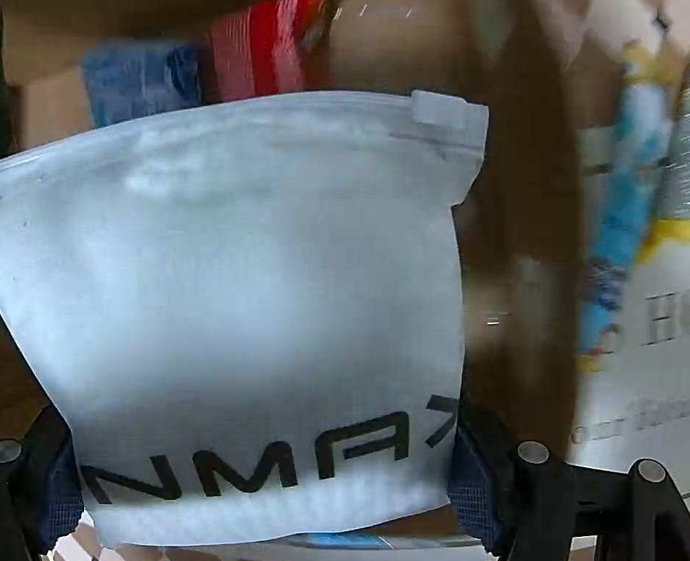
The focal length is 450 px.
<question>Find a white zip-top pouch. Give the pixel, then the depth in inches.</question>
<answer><227, 298>, 3 inches</answer>
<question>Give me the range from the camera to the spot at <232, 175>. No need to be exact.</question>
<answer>3 inches</answer>
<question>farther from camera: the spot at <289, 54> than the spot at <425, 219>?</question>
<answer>yes</answer>
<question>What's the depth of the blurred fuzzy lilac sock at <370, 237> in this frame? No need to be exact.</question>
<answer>not in the image</answer>
